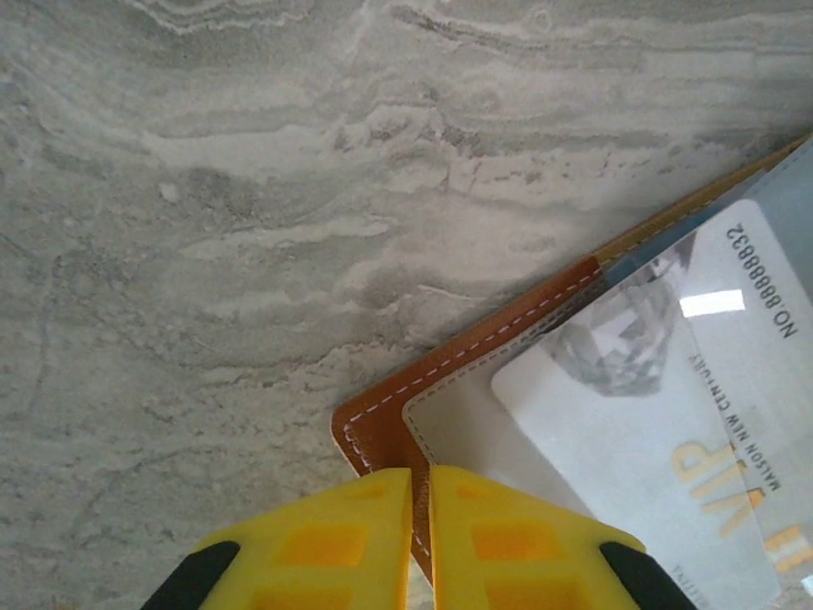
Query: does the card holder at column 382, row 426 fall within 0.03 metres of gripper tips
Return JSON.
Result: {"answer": true}
